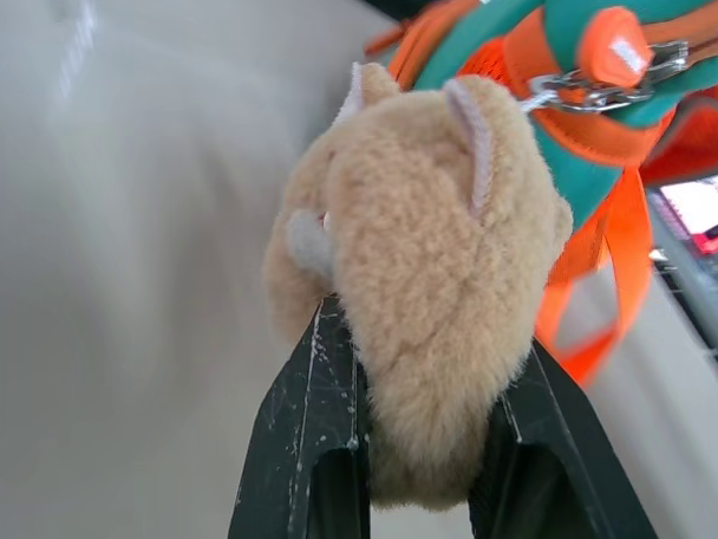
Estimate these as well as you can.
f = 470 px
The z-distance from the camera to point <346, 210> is 2.8 inches.
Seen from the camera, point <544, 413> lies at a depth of 2.4 inches.
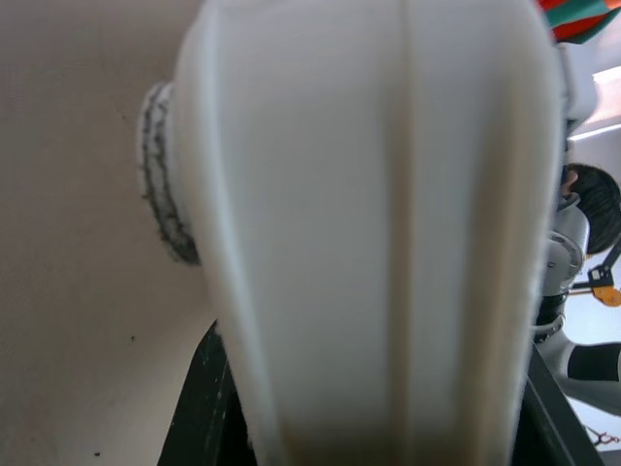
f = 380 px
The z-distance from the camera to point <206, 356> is 2.7 inches.
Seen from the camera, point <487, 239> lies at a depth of 2.2 inches.
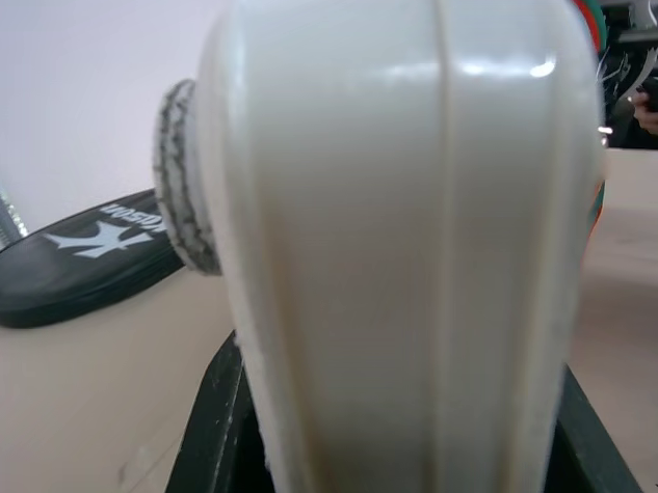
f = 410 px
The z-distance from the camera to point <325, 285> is 2.3 inches.
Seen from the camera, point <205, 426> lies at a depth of 2.5 inches.
